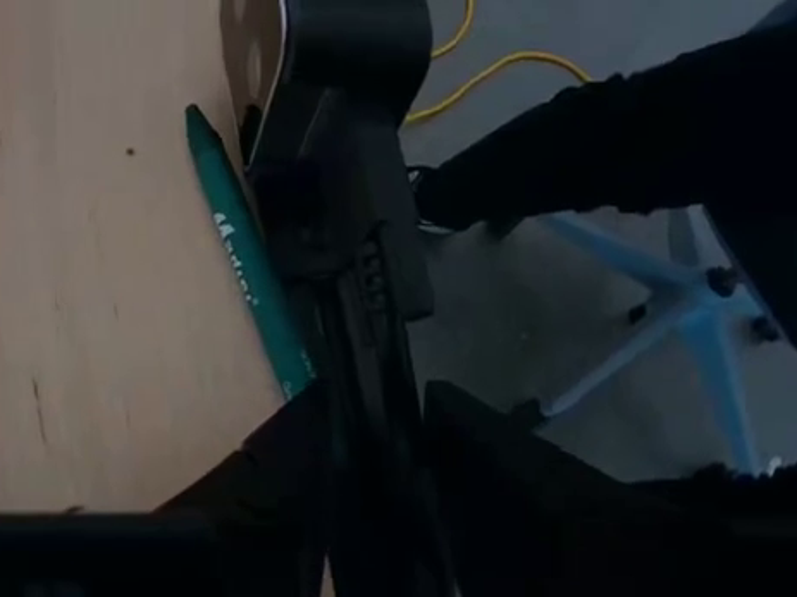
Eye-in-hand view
What is the remaining forward travel for the fingers to reach the dark frame bar seen at x=341, y=224?
=> 0.9 cm
With depth held fixed, what translation aligns the gripper with the dark frame bar seen at x=341, y=224?
a) left 0.9 cm, then down 3.5 cm b) left 0.9 cm, then up 3.5 cm
=> b
wrist camera: gripper needs up or down to point at the teal stick seen at x=241, y=258?
a) down b) up
=> b
Exercise: find the lateral displacement from the fingertips to the teal stick seen at x=241, y=258.
a) left 3.1 cm b) right 3.1 cm
=> a
